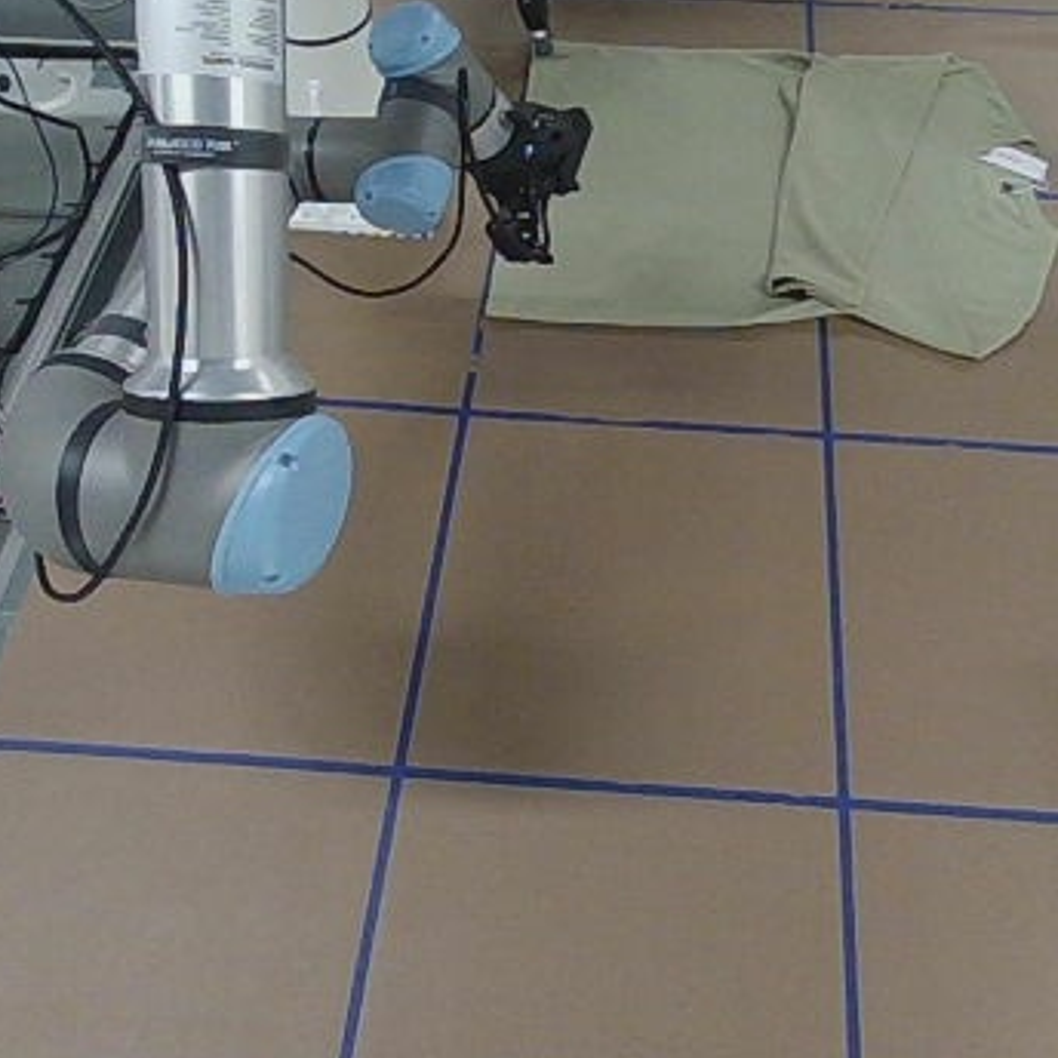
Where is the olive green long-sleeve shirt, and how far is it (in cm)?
(902, 192), 145.3 cm
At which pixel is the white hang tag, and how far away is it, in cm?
(1004, 155), 148.8 cm
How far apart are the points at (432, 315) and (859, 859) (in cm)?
75.8
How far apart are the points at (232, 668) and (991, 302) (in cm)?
92.8
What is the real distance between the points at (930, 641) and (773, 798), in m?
0.223
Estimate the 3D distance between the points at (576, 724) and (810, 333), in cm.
54.0
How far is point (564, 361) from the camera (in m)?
1.295
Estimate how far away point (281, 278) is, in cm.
69.9
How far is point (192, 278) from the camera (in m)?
0.665
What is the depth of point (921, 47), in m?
1.636
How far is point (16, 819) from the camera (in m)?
0.995
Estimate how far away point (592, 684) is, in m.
1.063
